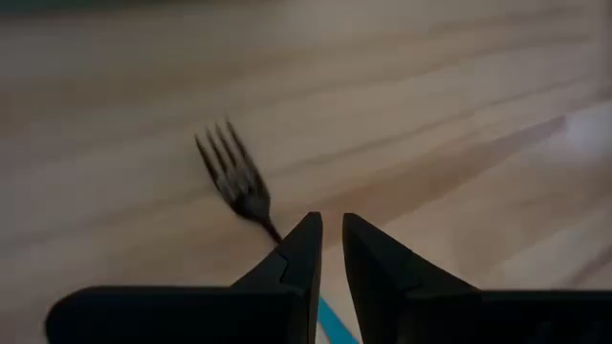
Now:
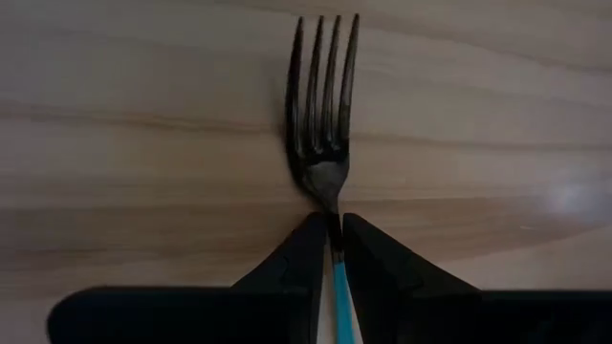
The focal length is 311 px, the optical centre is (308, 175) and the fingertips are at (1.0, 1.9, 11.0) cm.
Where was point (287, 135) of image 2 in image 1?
[218, 190]
